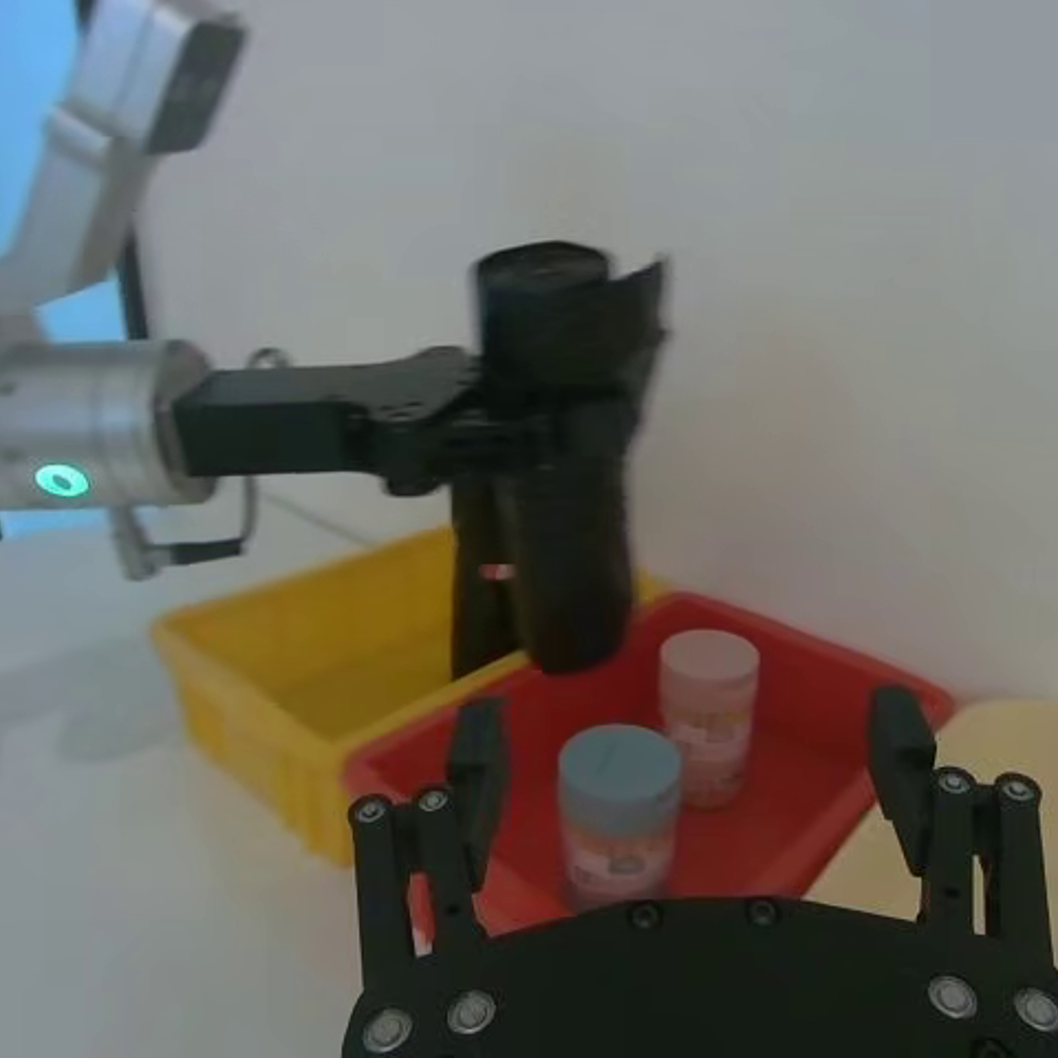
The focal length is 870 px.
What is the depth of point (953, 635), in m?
0.450
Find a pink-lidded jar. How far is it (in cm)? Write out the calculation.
Location: (708, 671)
Edge pixels: (709, 631), (709, 807)
Size in pixels = 807 - 631 = 176 px
Real size: about 8.9 cm
Depth = focal length * real size / size in pixels = 870 * 8.9 / 176 = 44.0 cm
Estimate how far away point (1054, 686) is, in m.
0.425
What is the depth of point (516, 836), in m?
0.417
